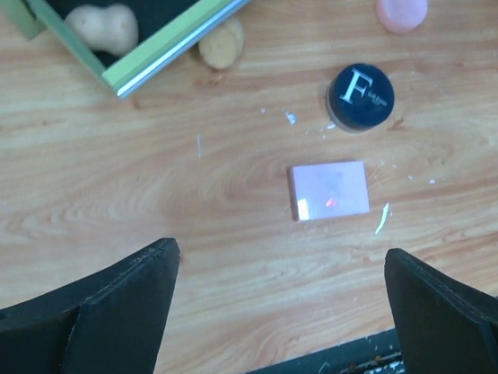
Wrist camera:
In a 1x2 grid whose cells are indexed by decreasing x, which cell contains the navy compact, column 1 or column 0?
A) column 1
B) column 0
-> B
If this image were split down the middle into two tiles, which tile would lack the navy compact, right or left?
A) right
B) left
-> B
